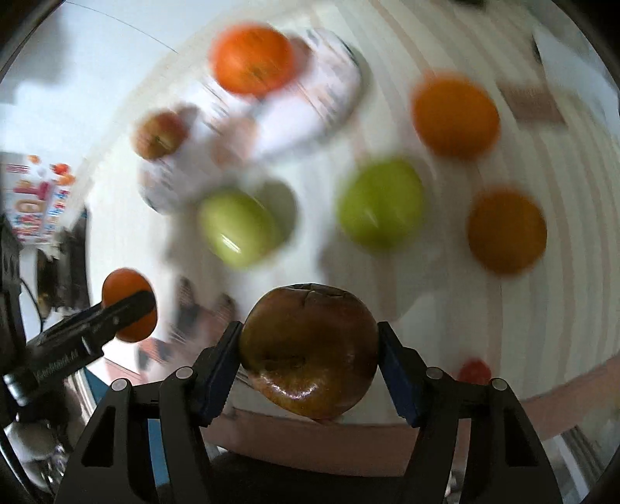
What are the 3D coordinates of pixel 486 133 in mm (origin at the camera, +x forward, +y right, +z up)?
(112, 122, 89)

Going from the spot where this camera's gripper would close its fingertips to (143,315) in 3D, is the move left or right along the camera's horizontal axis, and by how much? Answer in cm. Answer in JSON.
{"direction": "left", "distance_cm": 12.2}

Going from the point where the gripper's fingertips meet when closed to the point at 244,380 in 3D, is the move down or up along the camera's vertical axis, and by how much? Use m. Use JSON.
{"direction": "down", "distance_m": 0.096}

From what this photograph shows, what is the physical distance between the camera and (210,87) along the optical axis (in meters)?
0.273

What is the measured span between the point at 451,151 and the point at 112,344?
0.693 meters

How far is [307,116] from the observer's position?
0.662 ft

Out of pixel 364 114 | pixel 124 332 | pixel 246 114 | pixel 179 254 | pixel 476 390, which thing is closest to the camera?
pixel 476 390

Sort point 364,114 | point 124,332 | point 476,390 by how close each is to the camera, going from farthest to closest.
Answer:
point 364,114, point 124,332, point 476,390

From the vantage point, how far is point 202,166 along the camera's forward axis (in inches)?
10.14

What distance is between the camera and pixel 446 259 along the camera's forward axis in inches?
6.49

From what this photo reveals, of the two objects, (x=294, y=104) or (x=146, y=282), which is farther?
(x=294, y=104)

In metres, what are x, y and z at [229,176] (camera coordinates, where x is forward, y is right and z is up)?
(0.238, -0.086, 0.094)

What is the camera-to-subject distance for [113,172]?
408mm

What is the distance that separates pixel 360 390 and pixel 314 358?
0.086ft

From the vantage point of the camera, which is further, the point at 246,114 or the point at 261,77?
the point at 246,114

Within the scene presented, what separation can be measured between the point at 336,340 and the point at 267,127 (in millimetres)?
223

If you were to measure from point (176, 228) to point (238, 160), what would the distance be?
131 mm

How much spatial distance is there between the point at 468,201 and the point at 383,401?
7.31 inches

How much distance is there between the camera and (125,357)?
0.379 metres

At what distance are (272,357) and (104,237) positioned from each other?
57.7 centimetres

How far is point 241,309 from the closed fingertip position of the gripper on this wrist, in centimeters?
13.2

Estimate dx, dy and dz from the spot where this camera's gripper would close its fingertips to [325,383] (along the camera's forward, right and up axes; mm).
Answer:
(-45, 6, -10)

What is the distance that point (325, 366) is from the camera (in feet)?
0.281

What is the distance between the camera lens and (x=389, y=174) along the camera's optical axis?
0.145m

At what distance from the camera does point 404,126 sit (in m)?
0.174

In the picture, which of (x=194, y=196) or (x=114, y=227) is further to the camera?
(x=114, y=227)

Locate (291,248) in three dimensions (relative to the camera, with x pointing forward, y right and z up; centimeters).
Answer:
(21.7, -1.6, 1.4)
